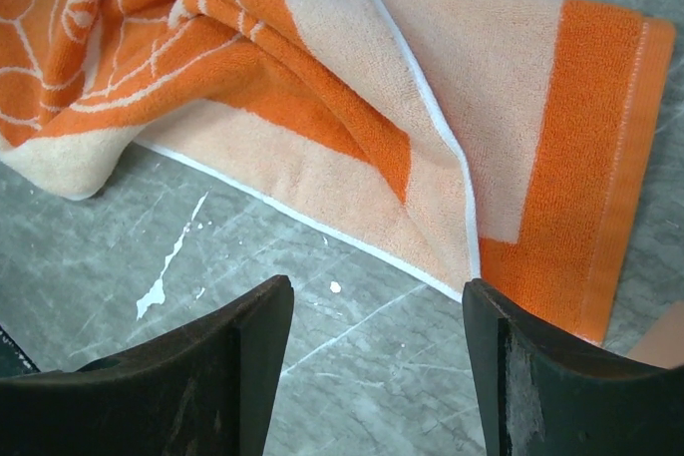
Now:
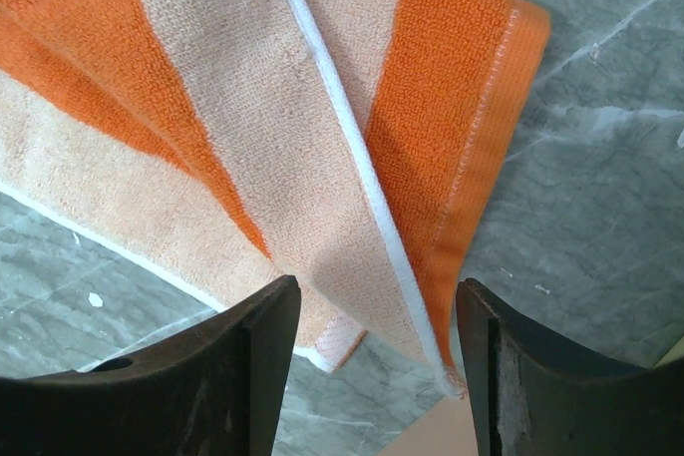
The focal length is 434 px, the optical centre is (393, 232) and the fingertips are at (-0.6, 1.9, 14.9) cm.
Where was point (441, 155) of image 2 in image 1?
[602, 134]
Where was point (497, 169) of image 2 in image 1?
[649, 140]
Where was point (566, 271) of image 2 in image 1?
out of view
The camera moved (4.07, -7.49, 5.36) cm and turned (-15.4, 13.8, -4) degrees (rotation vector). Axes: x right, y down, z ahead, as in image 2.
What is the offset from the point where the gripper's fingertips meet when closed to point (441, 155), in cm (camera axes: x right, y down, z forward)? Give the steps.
In image 1: (602, 134)
Lens distortion: small
With the camera's turn undone = (602, 134) rotated by (15.4, -13.8, 4) degrees = (508, 27)
Disparity in y = 27 − 155 = -128 px
Pixels from centre = 27 − 232 = -205 px
Depth = (focal length × move down − pixels from centre × move ahead) / disparity = (434 × (-7.49) − (-205) × 5.36) / (-128) = (-3250.66 − (-1098.8)) / (-128) = -2151.86 / (-128) = 16.8 cm
Right of the camera = (x − centre x) × depth / focal length = (441 − 393) × 16.8 / 434 = 1.9 cm
Down from the camera = (y − centre y) × depth / focal length = (155 − 232) × 16.8 / 434 = -3.0 cm
Offset = (right, down, depth) − fingertips = (1.9, -3.0, 16.8) − (-0.6, 1.9, 14.9) = (2.5, -4.9, 1.9) cm
Between the fingers? no
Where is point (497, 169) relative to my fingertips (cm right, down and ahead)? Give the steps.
In image 1: (649, 140)
Lens distortion: small
With the camera's turn undone = (649, 140) rotated by (15.4, -13.8, 4) degrees = (548, 40)
Disparity in y = 40 − 169 = -129 px
Pixels from centre = 40 − 232 = -192 px
Depth = (focal length × move down − pixels from centre × move ahead) / disparity = (434 × (-7.49) − (-192) × 5.36) / (-129) = (-3250.66 − (-1029.12)) / (-129) = -2221.54 / (-129) = 17.2 cm
Right of the camera = (x − centre x) × depth / focal length = (497 − 393) × 17.2 / 434 = 4.1 cm
Down from the camera = (y − centre y) × depth / focal length = (169 − 232) × 17.2 / 434 = -2.5 cm
Offset = (right, down, depth) − fingertips = (4.1, -2.5, 17.2) − (-0.6, 1.9, 14.9) = (4.7, -4.4, 2.3) cm
Between the fingers? no
